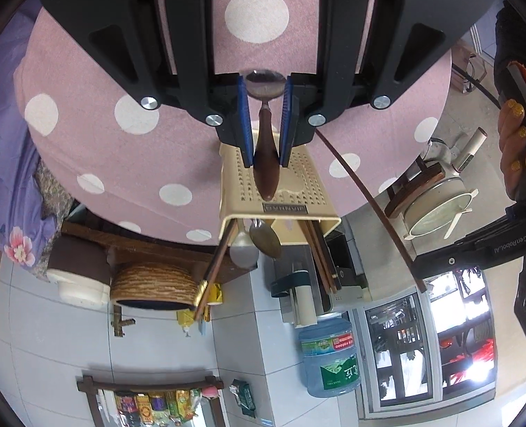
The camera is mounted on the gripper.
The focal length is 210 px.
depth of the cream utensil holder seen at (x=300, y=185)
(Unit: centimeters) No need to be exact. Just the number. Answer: 26
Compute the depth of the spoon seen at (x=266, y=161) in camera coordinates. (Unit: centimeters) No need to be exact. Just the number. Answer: 12
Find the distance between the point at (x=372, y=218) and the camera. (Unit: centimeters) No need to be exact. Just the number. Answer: 105
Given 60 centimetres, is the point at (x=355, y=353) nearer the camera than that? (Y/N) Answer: N
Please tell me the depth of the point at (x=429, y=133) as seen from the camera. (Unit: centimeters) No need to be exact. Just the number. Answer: 32
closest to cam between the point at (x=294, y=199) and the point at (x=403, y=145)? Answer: point at (x=294, y=199)
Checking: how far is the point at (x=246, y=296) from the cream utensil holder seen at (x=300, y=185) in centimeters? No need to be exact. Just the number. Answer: 80
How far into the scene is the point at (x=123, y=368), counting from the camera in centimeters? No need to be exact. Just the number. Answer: 64
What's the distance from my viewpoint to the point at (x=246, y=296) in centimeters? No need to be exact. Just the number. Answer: 93
